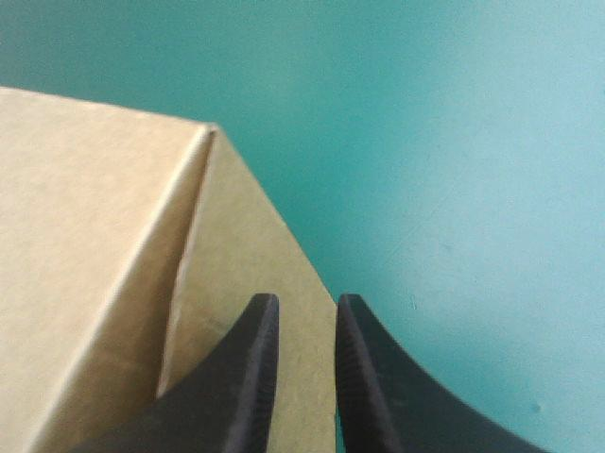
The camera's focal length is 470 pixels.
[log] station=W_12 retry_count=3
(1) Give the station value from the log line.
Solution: W_12
(2) Is pixel [219, 77] nearer the camera than pixel [470, 239], or is it the reverse?
Solution: Pixel [470, 239]
(3) So how far away from us is pixel [257, 143] in this picture?
Solution: 32.2 cm
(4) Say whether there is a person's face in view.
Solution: No, there isn't.
(5) How much more depth does pixel [384, 197] have than the point at [86, 237]?
Solution: 18.7 cm
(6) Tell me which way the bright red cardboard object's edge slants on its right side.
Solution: The cardboard object is tan rather than bright red, and its right edge slants down to the right.
(7) Report the depth value at the point at [454, 189].
Solution: 27.2 cm
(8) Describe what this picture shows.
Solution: A close view of a tan cardboard object, likely a box, against a plain teal surface, with two dark gripper tips at the bottom.
